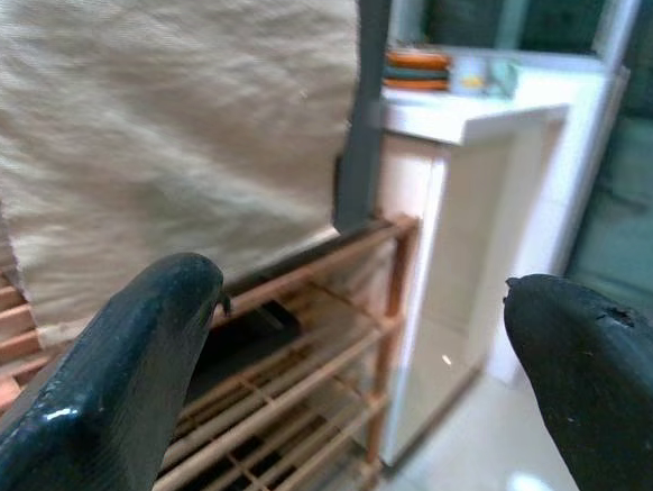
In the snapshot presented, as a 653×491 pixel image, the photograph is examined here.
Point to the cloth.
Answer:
(169, 124)

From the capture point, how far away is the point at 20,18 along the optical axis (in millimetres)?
265

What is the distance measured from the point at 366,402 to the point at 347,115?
57.0 cm

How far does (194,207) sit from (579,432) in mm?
357

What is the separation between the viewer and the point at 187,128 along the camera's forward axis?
1.191ft

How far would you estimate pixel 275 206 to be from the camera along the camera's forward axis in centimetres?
46.9

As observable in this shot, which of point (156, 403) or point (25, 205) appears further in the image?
point (25, 205)

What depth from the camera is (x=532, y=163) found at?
96.1 cm

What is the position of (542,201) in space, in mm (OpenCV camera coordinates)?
(510, -104, 1065)

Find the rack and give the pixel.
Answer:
(304, 360)

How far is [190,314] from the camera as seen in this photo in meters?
0.087

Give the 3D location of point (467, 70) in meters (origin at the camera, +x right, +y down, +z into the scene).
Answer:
(0.294, -0.367, 0.938)

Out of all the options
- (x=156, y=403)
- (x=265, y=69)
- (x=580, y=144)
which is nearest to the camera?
(x=156, y=403)

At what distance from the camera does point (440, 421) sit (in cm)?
111.3

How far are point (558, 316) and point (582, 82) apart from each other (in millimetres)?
1073

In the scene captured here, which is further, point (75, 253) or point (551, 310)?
point (75, 253)

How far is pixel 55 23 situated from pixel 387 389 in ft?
2.528

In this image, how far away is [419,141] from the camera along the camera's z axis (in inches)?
26.82

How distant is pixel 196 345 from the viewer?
94 mm
